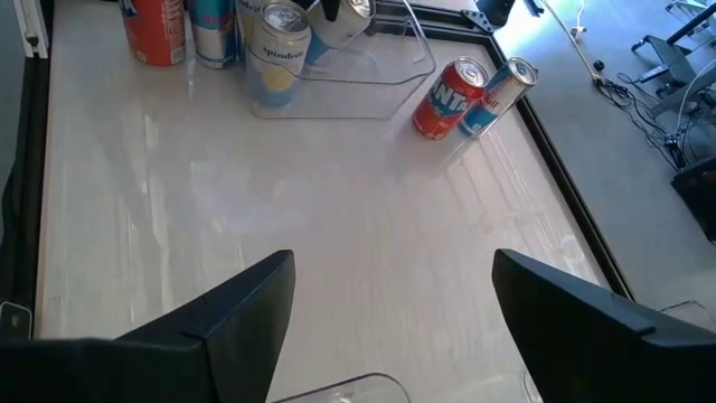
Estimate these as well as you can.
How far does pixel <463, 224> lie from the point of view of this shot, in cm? 53 centimeters
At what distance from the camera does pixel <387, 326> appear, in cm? 42 centimeters
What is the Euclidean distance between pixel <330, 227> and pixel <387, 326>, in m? 0.14 meters
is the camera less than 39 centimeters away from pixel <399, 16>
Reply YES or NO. NO
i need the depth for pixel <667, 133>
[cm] 286 centimeters
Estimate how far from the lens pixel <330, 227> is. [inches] 18 inches
